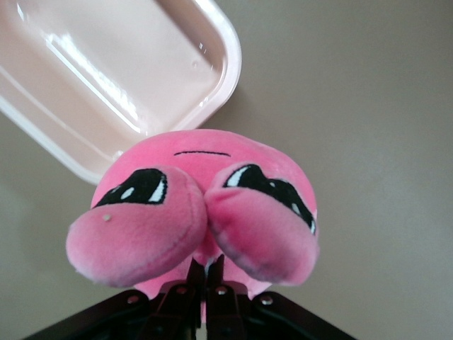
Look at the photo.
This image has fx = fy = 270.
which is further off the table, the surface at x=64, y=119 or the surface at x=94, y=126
the surface at x=64, y=119

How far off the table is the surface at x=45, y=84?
roughly 0.022 meters

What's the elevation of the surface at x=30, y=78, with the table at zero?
roughly 0.031 meters

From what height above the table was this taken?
roughly 0.443 meters

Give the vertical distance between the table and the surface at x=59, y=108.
roughly 0.035 meters

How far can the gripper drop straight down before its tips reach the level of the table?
roughly 0.306 meters

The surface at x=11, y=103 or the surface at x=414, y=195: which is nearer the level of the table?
the surface at x=414, y=195

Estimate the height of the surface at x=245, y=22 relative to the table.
roughly 0.000 meters

